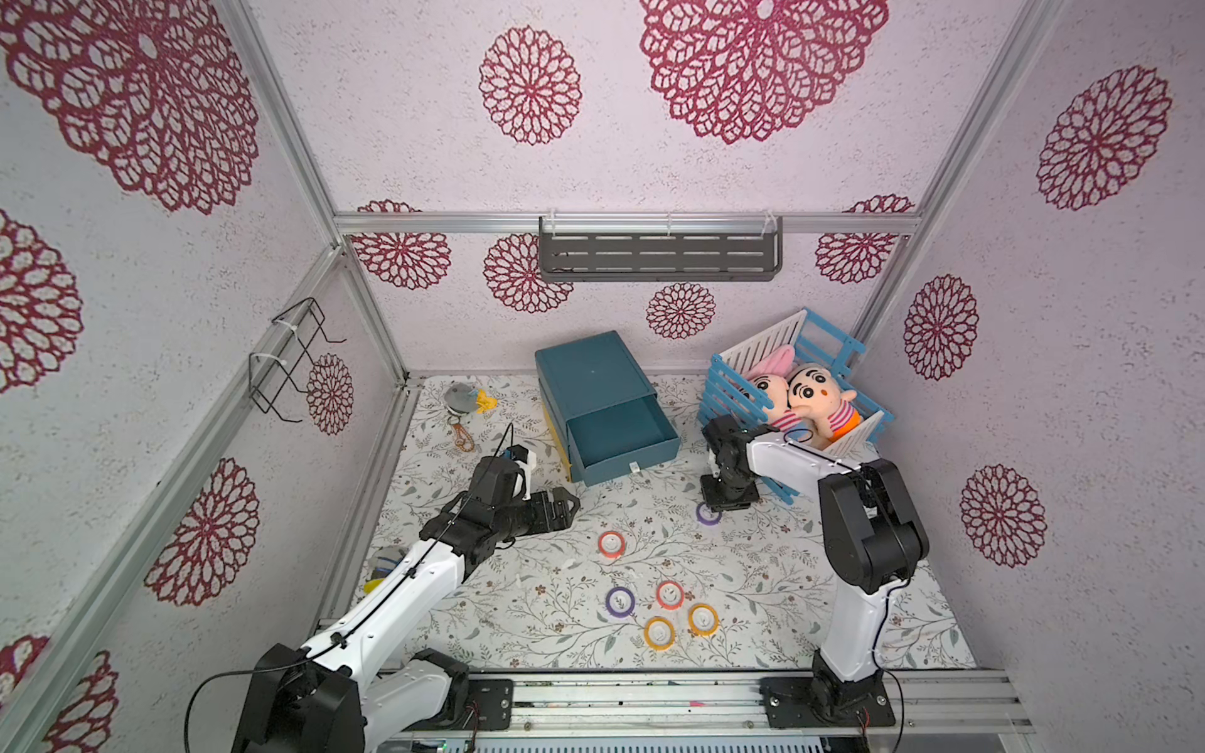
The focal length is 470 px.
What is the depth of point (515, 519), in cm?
70.3
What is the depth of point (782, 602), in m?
0.865
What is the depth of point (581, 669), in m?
0.795
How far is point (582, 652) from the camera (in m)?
0.810
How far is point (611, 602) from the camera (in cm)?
85.8
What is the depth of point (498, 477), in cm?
63.9
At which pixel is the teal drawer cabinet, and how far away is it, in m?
(605, 414), 0.864 m
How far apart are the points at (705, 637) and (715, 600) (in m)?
0.070
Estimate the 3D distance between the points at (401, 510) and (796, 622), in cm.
80.5
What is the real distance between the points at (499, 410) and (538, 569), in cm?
43.0
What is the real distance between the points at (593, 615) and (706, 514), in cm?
31.1
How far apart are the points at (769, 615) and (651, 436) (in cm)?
39.2
